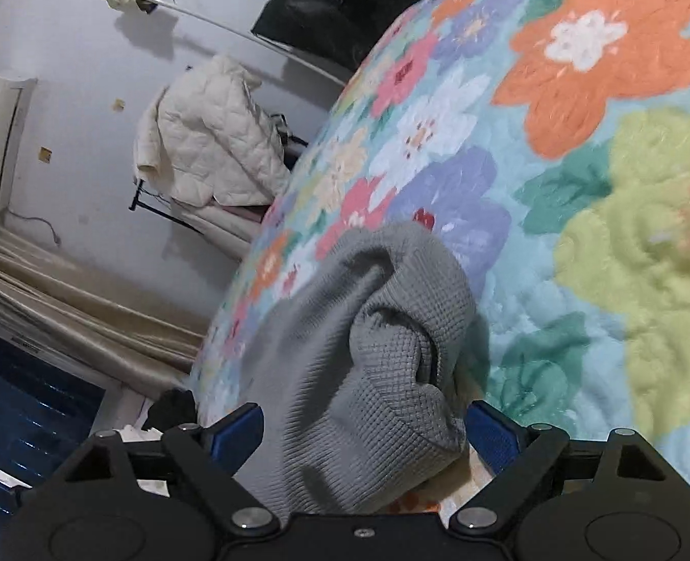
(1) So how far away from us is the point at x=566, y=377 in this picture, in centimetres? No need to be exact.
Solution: ~12 centimetres
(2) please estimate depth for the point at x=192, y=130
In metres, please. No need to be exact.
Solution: ~1.17 metres
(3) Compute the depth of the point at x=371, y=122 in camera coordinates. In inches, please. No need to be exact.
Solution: ~20 inches
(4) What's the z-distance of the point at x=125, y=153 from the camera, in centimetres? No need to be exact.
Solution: ~145 centimetres
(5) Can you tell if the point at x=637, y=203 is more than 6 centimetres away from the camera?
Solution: yes
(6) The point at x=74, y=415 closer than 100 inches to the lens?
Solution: yes
